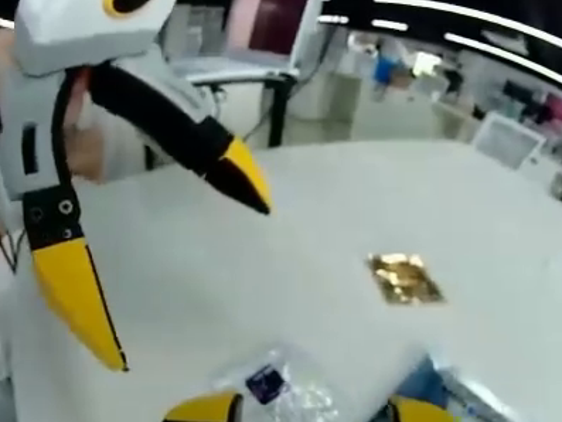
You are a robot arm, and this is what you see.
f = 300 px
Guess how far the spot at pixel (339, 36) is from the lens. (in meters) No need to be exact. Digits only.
3.60
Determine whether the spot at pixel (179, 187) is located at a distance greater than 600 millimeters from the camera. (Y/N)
N
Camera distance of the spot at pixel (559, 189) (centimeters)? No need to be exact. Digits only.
164
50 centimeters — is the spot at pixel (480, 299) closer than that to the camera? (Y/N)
Y
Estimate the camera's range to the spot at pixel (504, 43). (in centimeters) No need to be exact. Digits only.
266
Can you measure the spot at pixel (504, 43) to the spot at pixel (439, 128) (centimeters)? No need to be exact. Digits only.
215
